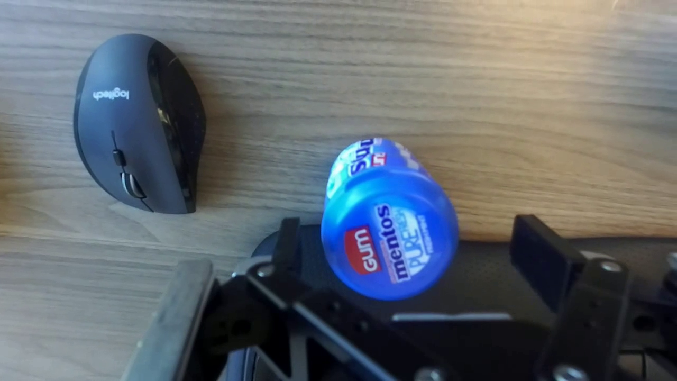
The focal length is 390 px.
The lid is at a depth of 15 centimeters.
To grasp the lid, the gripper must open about 5 centimeters.
